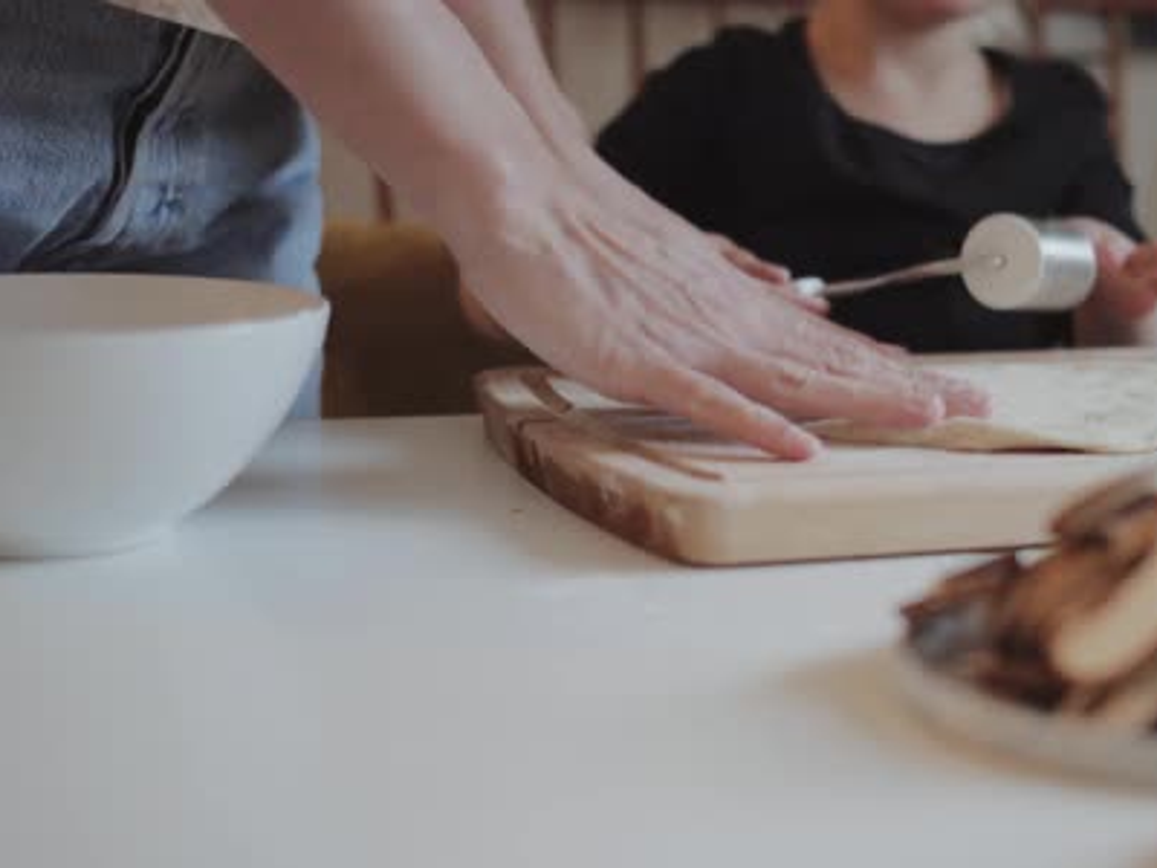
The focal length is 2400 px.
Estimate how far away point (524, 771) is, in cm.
66.5
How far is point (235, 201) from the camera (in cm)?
115.8
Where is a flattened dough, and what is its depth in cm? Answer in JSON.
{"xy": [1103, 406], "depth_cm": 102.0}
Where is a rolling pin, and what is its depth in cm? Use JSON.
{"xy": [996, 267], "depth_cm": 116.5}
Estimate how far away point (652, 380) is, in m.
0.926
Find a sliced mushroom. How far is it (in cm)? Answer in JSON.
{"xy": [1146, 600], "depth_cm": 63.5}
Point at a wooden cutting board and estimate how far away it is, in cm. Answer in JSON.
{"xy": [1025, 487], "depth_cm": 85.7}
